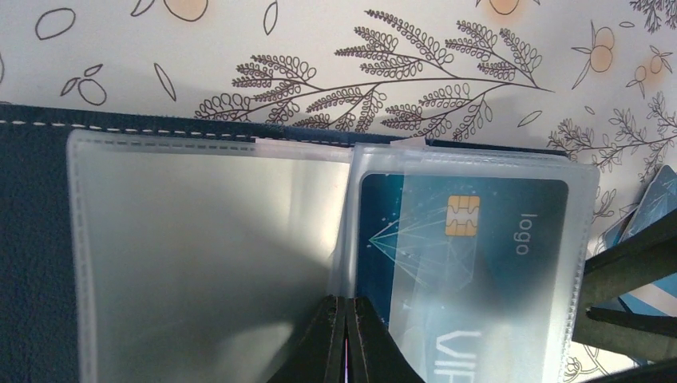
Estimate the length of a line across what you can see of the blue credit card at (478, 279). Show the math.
Physical size ≈ 5.4 cm
Edge pixels: (356, 275), (553, 283)
Size in the image = √((553 - 356)² + (283 - 275)²) = 197 px
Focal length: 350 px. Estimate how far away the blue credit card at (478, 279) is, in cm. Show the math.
Depth = focal length · physical size / size in the image = 350 · 5.4 / 197 = 9.6 cm
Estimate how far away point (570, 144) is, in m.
0.122
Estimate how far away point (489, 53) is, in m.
0.104
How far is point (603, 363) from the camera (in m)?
0.151
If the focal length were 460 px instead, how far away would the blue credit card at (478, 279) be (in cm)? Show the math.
Depth = focal length · physical size / size in the image = 460 · 5.4 / 197 = 12.6 cm
